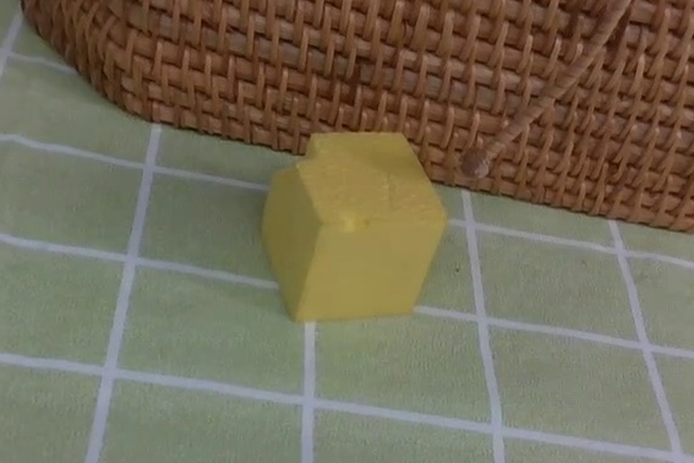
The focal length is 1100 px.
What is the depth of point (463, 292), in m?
0.301
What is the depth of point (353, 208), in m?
0.256
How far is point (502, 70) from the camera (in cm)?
29.8
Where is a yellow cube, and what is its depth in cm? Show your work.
Location: (353, 211)
Endpoints: (354, 134), (354, 317)
Span in the image = 317 − 134 = 183 px
True span ≈ 4.6 cm
Depth = focal length × true span ÷ span in the image = 1100 × 4.6 ÷ 183 = 27.7 cm
